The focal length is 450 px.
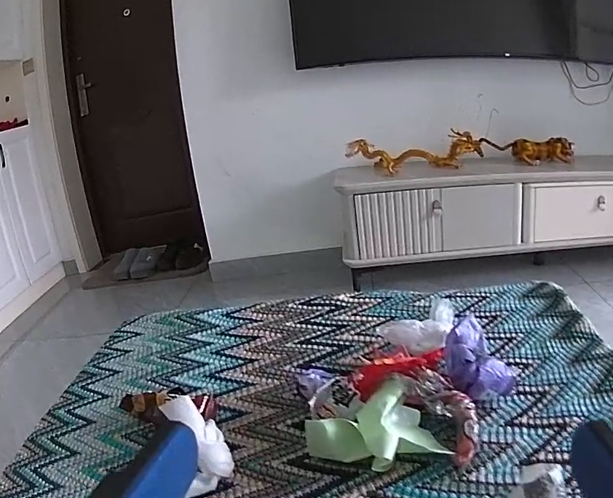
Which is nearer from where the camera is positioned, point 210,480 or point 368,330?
point 210,480

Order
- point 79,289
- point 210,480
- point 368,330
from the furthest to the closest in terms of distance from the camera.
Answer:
1. point 79,289
2. point 368,330
3. point 210,480

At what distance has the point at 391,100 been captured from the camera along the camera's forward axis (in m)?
1.595

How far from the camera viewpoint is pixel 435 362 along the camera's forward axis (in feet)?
1.033

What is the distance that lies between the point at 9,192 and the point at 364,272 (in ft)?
6.181

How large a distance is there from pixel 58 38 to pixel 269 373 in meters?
2.686

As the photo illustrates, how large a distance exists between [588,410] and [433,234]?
1223 millimetres

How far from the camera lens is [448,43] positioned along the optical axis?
4.806 feet

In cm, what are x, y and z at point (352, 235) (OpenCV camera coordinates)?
(15.6, -4.6, 151.7)

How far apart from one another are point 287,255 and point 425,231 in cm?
61.5

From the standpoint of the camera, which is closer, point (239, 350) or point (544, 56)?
point (239, 350)

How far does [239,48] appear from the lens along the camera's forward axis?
159.9 cm

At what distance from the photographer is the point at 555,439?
265mm

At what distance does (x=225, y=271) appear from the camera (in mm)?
1897

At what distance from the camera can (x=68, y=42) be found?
221.9cm

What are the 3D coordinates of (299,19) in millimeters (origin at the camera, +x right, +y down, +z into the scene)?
(-55, -831, 1474)

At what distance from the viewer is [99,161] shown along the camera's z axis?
8.026 ft

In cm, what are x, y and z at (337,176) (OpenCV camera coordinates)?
(10.8, -26.2, 160.5)

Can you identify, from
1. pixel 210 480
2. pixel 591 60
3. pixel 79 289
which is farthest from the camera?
pixel 79 289

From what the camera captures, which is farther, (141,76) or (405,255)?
(141,76)

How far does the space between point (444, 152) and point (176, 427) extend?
1.682 m

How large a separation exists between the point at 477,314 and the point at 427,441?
0.200 m

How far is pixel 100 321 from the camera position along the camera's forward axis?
1.775m
